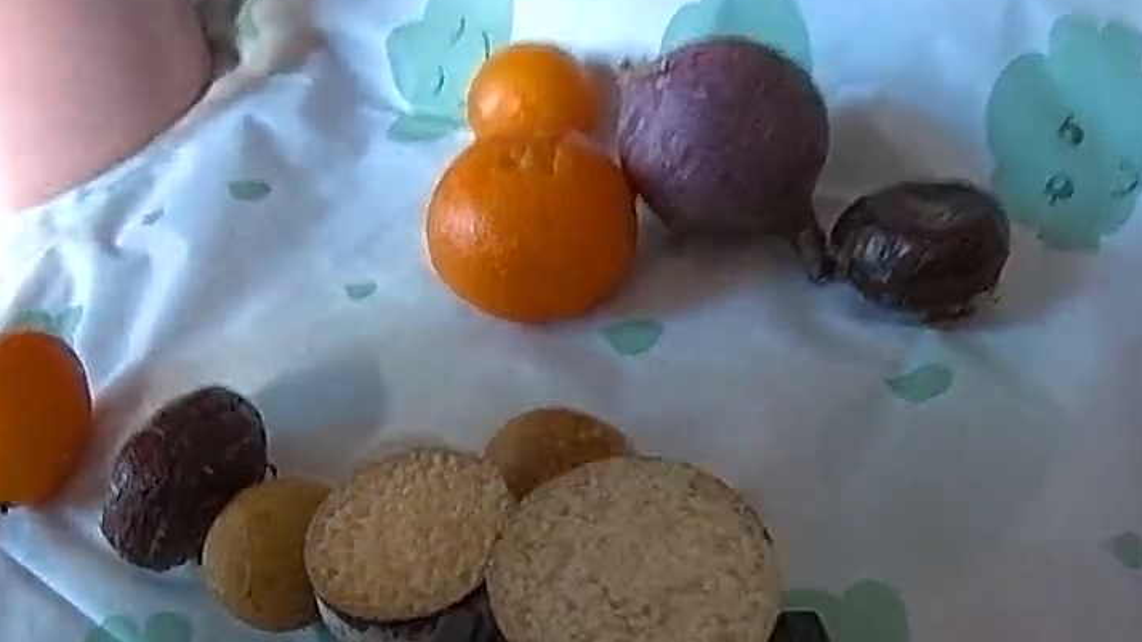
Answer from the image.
Which is shorter in length in real life, the dark wrinkled fruit located at (924, 250) or the purple fruit located at (724, 143)?

dark wrinkled fruit

With the small orange located at (23, 415) as the reference, is the dark wrinkled fruit located at (924, 250) down or up on screen?

up

To bring the dark wrinkled fruit located at (924, 250) to the small orange located at (23, 415), is the motion to the right or to the left in the image?

left

